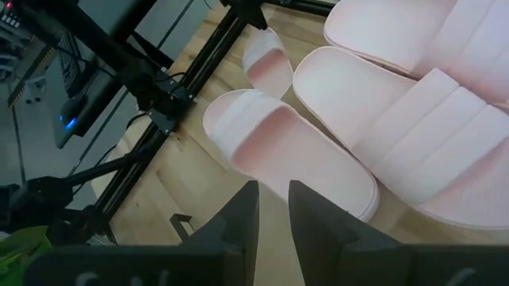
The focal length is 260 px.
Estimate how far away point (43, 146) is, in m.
3.32
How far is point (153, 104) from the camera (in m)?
0.62
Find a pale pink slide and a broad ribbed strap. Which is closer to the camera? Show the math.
Pale pink slide: at (419, 129), depth ~ 20.0 cm
Broad ribbed strap: at (255, 106), depth ~ 29.8 cm
Depths: 20.0 < 29.8
Closer to the camera: pale pink slide
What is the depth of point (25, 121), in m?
4.00
